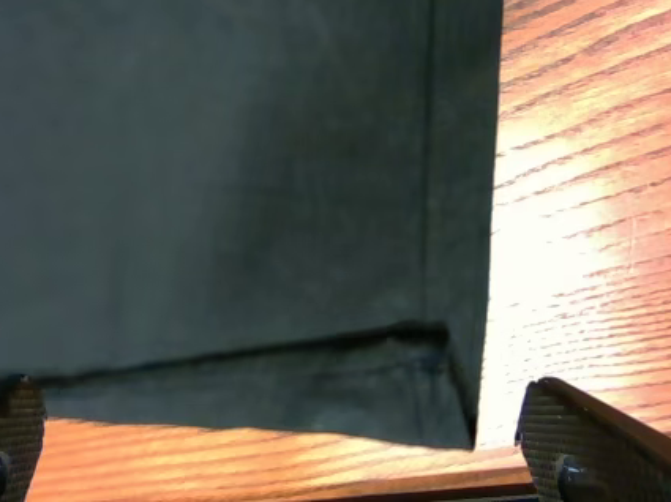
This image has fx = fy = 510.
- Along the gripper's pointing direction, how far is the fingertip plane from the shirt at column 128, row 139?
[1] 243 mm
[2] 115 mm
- [2] 115 mm
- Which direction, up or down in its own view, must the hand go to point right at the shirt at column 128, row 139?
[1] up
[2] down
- [1] up
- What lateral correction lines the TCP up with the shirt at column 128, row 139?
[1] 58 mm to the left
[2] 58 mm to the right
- [1] 58 mm to the left
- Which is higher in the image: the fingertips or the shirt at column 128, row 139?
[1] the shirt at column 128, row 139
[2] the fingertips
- [1] the shirt at column 128, row 139
